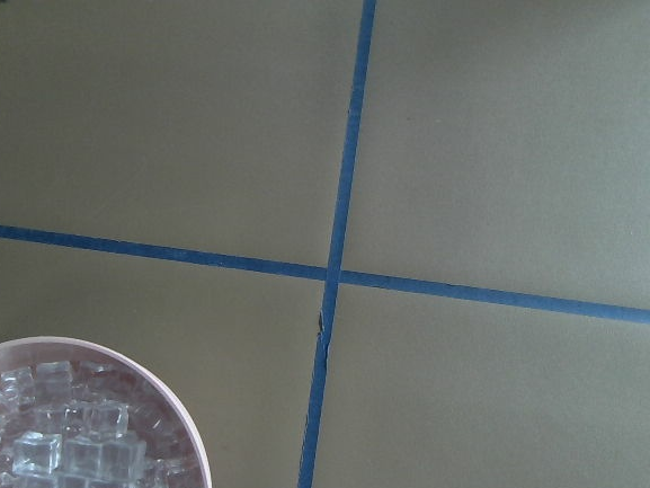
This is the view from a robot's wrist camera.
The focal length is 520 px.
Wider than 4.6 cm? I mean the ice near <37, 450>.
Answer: no
